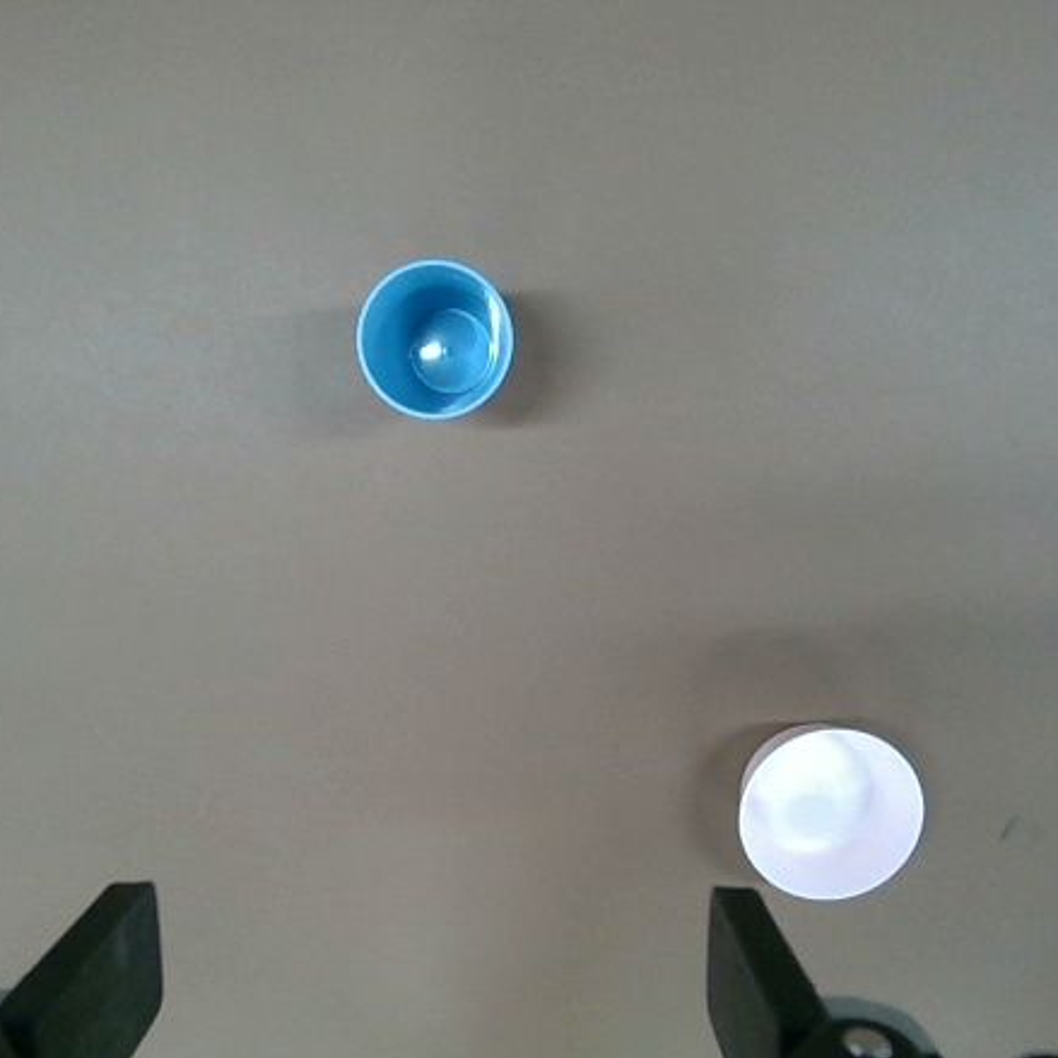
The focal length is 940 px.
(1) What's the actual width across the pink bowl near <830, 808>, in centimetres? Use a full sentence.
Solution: The real width of the pink bowl near <830, 808> is roughly 12.3 cm.
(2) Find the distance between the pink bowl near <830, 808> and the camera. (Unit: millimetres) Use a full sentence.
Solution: The range from the camera to the pink bowl near <830, 808> is 633 mm.
